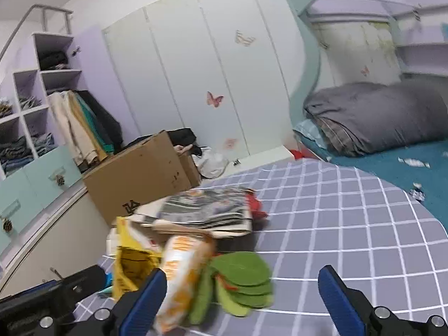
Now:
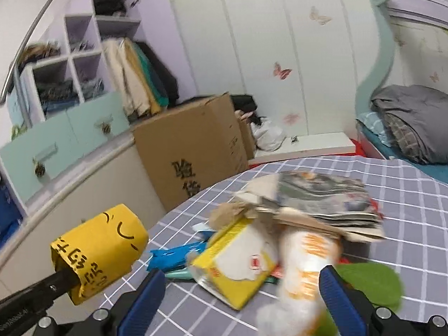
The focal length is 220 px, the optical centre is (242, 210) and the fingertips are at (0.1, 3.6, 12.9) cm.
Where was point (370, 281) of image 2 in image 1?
[237, 267]
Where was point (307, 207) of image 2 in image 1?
[183, 218]
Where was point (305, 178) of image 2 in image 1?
[192, 196]
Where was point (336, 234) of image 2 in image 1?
[201, 234]
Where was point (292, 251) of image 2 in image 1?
[166, 250]
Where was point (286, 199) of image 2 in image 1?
[167, 215]
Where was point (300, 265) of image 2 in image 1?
[165, 258]
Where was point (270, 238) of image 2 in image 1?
[160, 245]
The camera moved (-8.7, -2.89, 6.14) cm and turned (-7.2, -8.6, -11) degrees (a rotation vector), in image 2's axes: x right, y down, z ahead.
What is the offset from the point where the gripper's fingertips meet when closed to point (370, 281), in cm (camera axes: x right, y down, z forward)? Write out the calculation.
Match in image 1: (237, 267)
Lens distortion: too large to triangulate
Depth ≈ 15.1 cm
Right of the camera ≈ 10.6 cm
Down from the camera ≈ 5.9 cm
From the fingertips = (right, down, depth) - fingertips = (10.6, 5.9, 15.1) - (0.1, 3.6, 12.9) = (10.5, 2.3, 2.2) cm
Would the fingertips close on that exact spot? no
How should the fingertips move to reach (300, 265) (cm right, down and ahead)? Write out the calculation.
Match in image 1: (165, 258)
Lens distortion: too large to triangulate
Depth ≈ 14.3 cm
Right of the camera ≈ 4.0 cm
Down from the camera ≈ 3.8 cm
From the fingertips = (right, down, depth) - fingertips = (4.0, 3.8, 14.3) - (0.1, 3.6, 12.9) = (3.9, 0.2, 1.4) cm
Would the fingertips close on that exact spot? maybe
